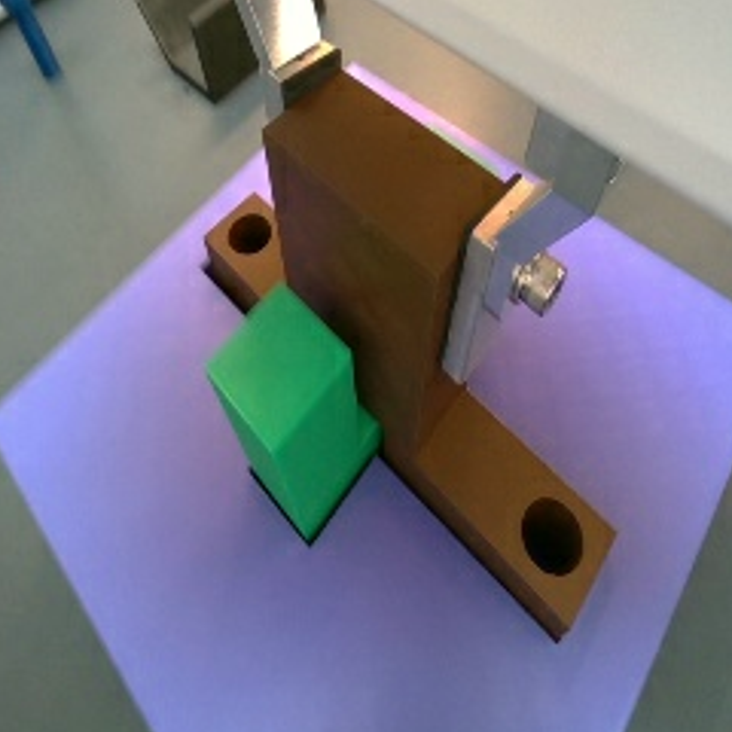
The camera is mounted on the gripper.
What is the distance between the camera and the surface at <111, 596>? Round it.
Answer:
Around 16 cm.
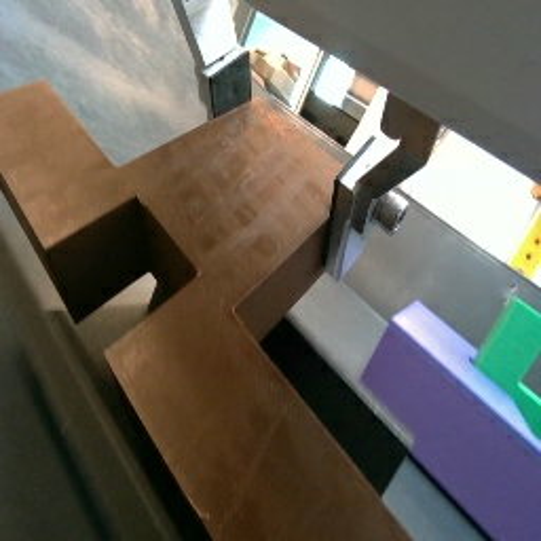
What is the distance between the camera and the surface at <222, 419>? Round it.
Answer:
Around 7 cm.
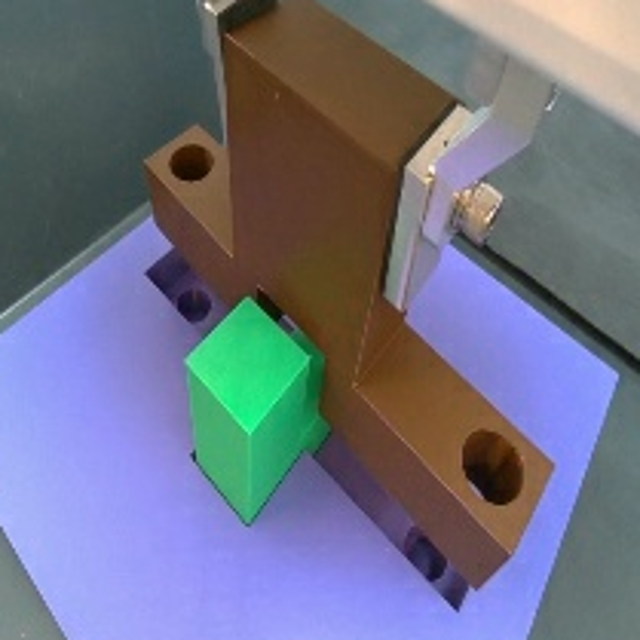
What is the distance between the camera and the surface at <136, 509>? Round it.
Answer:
Around 18 cm.
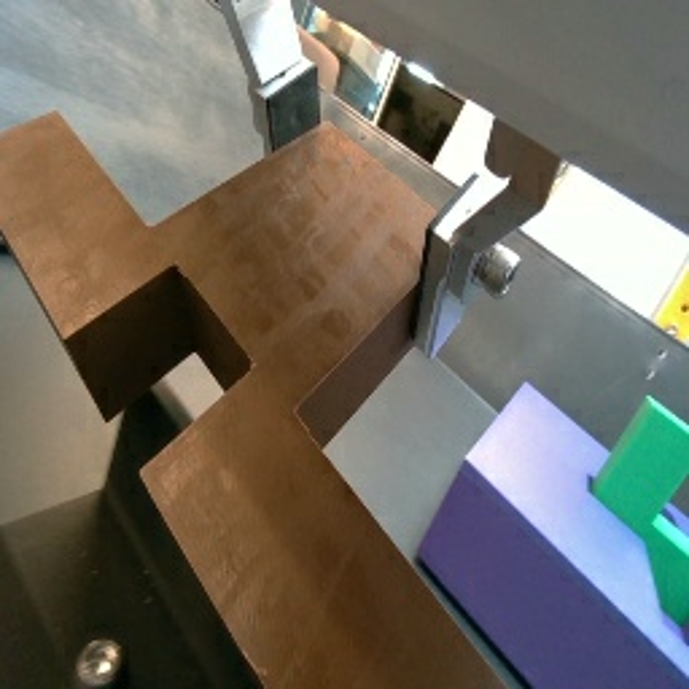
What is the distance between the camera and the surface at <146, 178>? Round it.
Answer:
Around 31 cm.
